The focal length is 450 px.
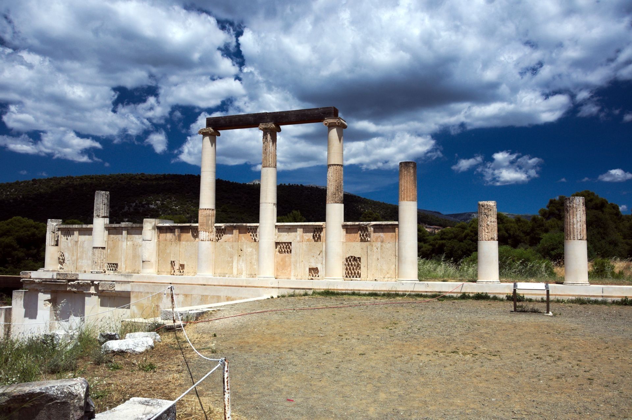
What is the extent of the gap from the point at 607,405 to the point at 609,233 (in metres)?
28.7

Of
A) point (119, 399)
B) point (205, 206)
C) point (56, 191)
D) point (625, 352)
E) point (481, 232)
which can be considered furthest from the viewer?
point (56, 191)

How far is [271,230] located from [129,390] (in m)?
10.8

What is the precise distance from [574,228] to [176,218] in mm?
30589

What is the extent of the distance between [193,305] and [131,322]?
6.41 metres

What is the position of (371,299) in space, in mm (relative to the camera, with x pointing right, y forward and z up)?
(1704, 13836, -2719)

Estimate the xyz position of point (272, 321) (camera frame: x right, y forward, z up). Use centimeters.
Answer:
(-101, 1039, -255)

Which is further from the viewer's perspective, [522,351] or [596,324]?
[596,324]

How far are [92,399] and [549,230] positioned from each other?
32.0 metres

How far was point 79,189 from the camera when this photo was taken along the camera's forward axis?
2105 inches

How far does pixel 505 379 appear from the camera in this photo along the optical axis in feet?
20.4

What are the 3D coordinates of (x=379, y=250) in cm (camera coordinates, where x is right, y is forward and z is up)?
(220, 1563, -140)

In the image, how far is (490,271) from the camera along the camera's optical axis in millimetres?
14516

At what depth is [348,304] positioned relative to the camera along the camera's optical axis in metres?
12.7

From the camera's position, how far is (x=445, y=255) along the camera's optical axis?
3020cm

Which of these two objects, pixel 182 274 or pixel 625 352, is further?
pixel 182 274

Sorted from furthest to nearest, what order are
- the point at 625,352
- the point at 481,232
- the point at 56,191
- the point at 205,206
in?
the point at 56,191 > the point at 205,206 > the point at 481,232 > the point at 625,352

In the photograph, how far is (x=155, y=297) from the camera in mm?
16953

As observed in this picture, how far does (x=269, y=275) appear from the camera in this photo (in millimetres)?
16250

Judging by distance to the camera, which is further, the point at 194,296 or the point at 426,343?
the point at 194,296

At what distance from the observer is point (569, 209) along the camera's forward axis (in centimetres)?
1449

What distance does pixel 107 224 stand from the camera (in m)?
19.3

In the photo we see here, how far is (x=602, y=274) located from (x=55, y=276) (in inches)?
925
